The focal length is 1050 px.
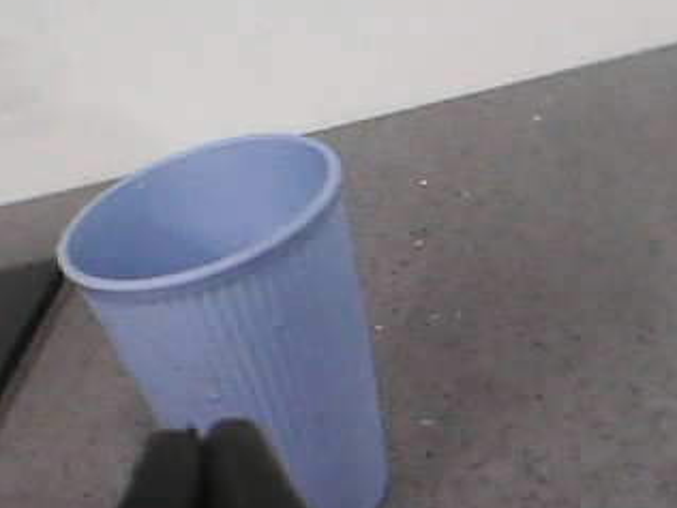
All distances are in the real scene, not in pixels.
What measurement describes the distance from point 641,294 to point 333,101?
0.251 m

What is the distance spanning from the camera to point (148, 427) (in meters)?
0.390

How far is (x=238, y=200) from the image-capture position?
326 millimetres

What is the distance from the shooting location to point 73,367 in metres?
0.441

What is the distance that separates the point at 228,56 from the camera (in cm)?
57.7

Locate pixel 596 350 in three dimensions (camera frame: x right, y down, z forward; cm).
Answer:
(8.4, 3.2, 36.3)

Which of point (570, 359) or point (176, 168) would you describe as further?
point (570, 359)

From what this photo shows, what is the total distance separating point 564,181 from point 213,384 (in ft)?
0.790

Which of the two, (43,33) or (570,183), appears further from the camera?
(43,33)

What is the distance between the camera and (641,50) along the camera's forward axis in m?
0.555

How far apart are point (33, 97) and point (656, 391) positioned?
0.396 meters

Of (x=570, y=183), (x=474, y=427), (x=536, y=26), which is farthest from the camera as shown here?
(x=536, y=26)

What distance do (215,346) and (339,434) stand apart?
5.2cm

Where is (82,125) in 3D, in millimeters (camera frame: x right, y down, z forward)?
(-150, -75, 600)

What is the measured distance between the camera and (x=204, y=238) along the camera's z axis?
330 millimetres

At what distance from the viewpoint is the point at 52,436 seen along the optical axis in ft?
1.318

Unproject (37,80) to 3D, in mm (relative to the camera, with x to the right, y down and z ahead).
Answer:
(-173, -100, 587)

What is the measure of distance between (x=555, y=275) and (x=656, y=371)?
0.070m

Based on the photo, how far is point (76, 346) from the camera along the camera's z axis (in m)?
0.457

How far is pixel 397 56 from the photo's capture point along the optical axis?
1.881 feet

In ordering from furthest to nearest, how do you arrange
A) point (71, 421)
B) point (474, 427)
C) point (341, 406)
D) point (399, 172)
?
point (399, 172) > point (71, 421) > point (474, 427) > point (341, 406)

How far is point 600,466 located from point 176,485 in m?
0.243

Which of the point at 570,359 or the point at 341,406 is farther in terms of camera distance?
the point at 570,359
